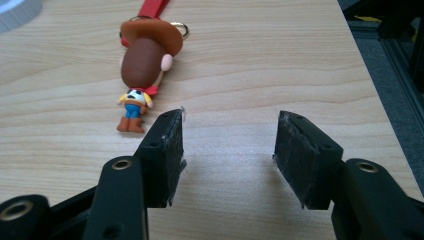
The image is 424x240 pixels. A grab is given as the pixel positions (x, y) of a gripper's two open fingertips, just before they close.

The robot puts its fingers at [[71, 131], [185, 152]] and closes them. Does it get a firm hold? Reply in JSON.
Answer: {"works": false, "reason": "slips"}

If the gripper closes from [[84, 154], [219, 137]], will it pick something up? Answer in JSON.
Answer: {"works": false, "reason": "misses"}

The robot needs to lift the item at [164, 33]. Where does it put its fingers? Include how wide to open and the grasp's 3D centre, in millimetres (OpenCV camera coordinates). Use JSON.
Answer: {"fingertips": [[102, 69], [203, 81]], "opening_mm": 72, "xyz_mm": [-40, -30, 145]}

